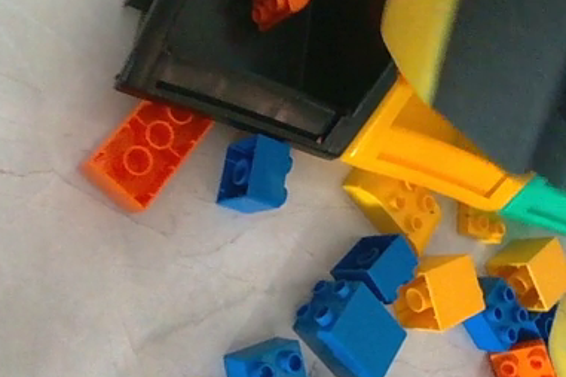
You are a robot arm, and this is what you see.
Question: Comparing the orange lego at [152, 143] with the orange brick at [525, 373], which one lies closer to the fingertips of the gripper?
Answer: the orange lego

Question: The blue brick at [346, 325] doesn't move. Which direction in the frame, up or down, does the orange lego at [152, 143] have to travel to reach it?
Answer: down

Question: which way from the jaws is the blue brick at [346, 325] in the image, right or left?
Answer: right

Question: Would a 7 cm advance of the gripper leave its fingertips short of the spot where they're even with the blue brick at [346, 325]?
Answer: yes

